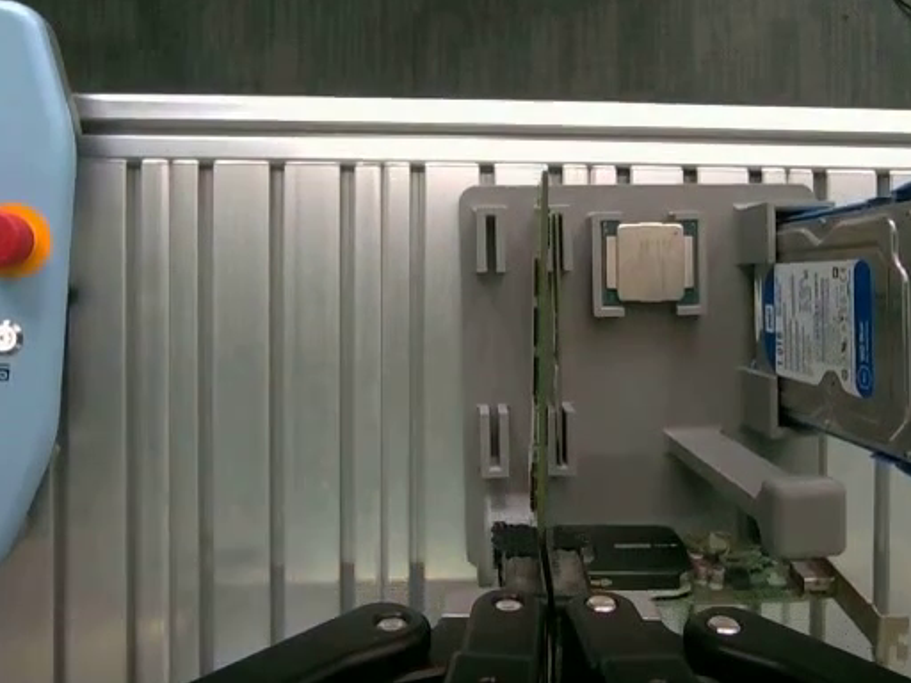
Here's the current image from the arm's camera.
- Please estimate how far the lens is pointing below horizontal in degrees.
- around 86°
